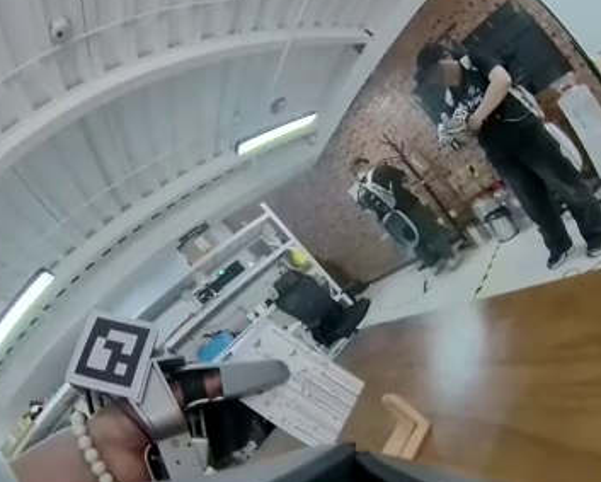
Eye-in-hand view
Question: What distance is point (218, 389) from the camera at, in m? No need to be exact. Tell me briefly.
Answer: From the lens, point (218, 389) is about 0.20 m away.

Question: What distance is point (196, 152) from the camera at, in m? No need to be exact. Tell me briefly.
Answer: From the lens, point (196, 152) is about 3.01 m away.

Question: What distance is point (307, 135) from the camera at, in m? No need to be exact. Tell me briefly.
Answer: From the lens, point (307, 135) is about 4.43 m away.

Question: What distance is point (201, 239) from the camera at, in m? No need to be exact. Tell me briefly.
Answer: From the lens, point (201, 239) is about 2.75 m away.

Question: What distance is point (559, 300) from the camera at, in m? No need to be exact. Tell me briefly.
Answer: From the lens, point (559, 300) is about 0.22 m away.

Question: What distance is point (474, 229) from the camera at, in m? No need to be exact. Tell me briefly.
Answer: From the lens, point (474, 229) is about 2.46 m away.

